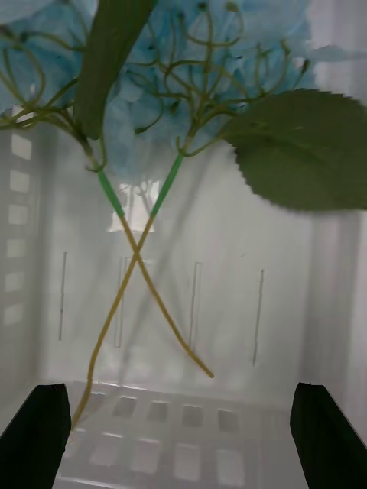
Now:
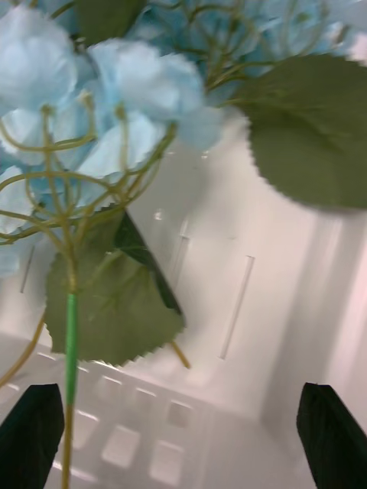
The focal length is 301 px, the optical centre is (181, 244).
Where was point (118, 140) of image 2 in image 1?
moved
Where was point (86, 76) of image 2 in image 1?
moved
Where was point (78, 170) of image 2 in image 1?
moved
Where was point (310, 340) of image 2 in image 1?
[328, 332]
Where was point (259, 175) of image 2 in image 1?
[253, 192]
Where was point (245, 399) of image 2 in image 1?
[280, 393]
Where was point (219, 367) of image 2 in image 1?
[251, 370]
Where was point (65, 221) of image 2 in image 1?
moved
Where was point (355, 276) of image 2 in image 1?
[357, 272]
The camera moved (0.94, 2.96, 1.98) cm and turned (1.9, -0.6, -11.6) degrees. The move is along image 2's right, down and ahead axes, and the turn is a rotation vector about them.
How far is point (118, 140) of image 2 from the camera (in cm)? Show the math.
Same point in image 1: it moved, so can't triangulate
Estimated depth ≈ 13.1 cm
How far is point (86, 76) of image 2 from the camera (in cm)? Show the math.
Same point in image 1: it moved, so can't triangulate
Estimated depth ≈ 12.9 cm
